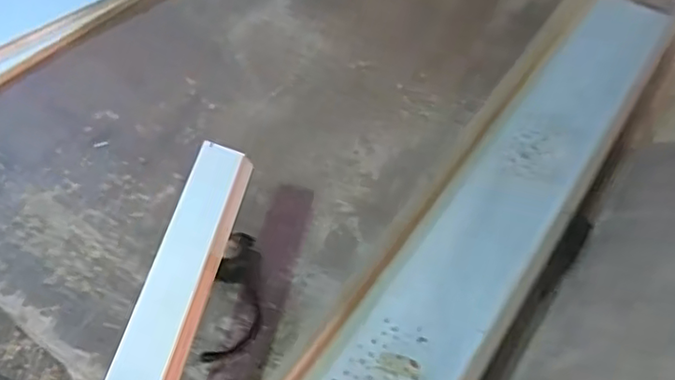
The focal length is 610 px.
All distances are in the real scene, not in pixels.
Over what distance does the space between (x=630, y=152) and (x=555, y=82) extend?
16.7 cm

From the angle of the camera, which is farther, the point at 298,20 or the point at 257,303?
the point at 298,20

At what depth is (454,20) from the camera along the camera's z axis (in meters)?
1.16

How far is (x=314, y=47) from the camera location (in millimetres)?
1066

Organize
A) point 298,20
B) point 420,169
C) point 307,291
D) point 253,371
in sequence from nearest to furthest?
point 253,371 < point 307,291 < point 420,169 < point 298,20

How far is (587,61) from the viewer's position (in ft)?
3.60

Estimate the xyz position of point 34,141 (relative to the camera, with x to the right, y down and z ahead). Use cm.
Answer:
(-44.6, -7.1, 86.3)

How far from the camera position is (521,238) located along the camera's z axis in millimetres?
816

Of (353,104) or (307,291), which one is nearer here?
(307,291)

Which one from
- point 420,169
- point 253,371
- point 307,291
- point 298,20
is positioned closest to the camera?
point 253,371

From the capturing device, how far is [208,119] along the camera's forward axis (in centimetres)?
94.6

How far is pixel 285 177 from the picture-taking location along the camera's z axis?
0.89 metres

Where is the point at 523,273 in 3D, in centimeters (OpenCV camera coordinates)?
(22.5, 10.5, 76.9)

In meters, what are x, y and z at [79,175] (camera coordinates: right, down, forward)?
(-0.368, -0.021, 0.842)

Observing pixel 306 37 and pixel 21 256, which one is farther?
pixel 306 37

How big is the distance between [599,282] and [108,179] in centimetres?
66.5

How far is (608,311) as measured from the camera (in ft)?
2.38

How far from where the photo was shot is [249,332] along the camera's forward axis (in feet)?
2.37

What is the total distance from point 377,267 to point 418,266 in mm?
53

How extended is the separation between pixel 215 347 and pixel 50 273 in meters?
0.24

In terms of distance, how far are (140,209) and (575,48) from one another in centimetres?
77.3

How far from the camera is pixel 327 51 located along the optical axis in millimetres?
1064

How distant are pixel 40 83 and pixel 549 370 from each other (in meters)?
0.84
